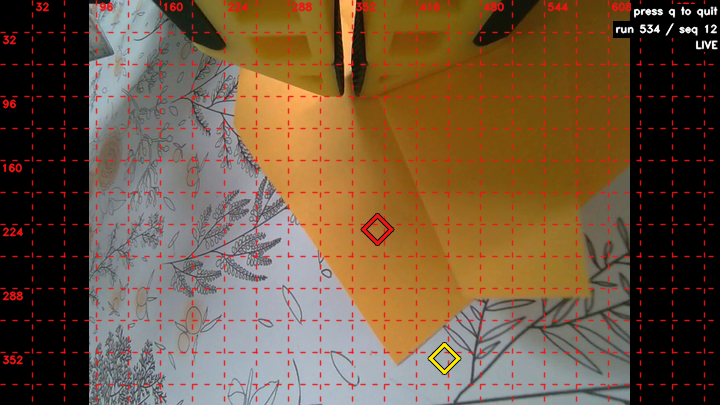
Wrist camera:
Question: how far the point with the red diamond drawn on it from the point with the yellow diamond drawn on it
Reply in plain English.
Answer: Roughly 1.3 inches in a straight line.

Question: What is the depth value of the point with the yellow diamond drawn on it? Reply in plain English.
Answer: Maybe 2.8 inches.

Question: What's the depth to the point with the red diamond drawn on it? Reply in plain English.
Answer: The point with the red diamond drawn on it sits about 3.3 inches away.

